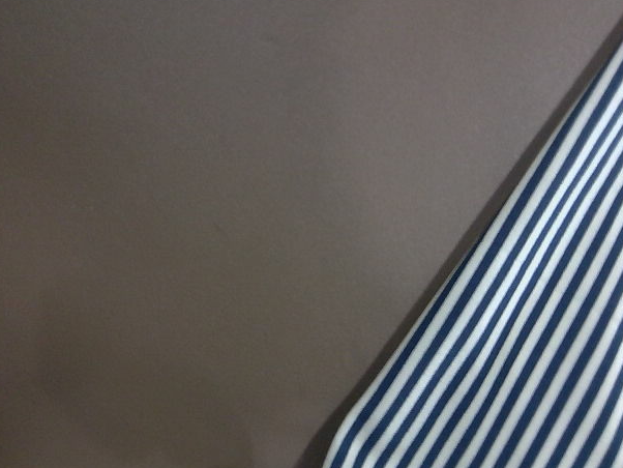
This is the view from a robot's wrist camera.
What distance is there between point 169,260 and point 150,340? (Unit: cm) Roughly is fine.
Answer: 3 cm
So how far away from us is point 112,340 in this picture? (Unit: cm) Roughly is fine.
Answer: 16 cm
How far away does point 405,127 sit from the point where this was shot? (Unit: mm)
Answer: 162 mm
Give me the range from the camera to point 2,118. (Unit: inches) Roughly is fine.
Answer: 6 in
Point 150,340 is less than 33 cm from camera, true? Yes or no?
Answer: Yes
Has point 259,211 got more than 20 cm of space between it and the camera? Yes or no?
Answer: No
